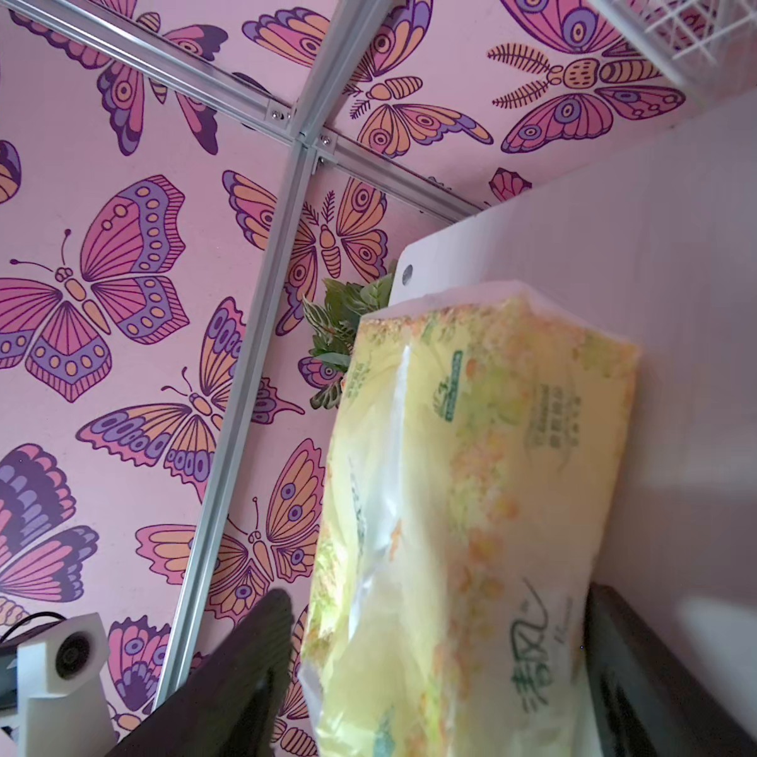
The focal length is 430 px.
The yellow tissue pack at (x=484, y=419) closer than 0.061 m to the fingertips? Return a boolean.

true

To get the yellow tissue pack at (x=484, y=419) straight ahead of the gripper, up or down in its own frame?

up

